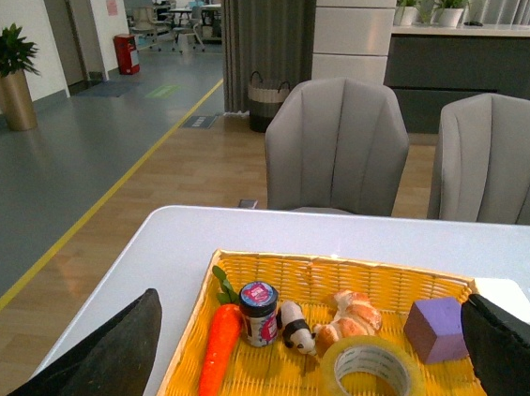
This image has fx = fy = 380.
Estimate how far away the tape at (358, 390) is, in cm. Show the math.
Actual size ≈ 11.2 cm
Endpoints: (318, 390), (424, 390)
Size in the image = 424 - 318 = 106 px
Depth = focal length · actual size / size in the image = 380 · 11.2 / 106 = 40.2 cm
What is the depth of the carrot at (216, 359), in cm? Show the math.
Actual size ≈ 2.8 cm
Endpoints: (205, 356), (227, 362)
Size in the image = √((227 - 205)² + (362 - 356)²) = 23 px
Depth = focal length · actual size / size in the image = 380 · 2.8 / 23 = 46.3 cm
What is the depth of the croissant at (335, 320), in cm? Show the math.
Actual size ≈ 8.3 cm
Endpoints: (314, 329), (373, 307)
Size in the image = √((373 - 314)² + (329 - 307)²) = 63 px
Depth = focal length · actual size / size in the image = 380 · 8.3 / 63 = 50.1 cm
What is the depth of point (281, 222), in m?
0.805
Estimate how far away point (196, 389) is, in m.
0.428
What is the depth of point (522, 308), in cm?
57.5
